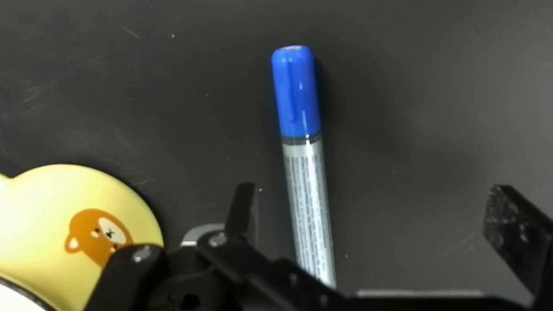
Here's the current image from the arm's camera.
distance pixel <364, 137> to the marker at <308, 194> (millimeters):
38
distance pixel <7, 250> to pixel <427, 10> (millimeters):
178
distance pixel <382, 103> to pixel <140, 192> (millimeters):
126
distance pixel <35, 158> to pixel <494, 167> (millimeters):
220
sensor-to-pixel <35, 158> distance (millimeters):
212
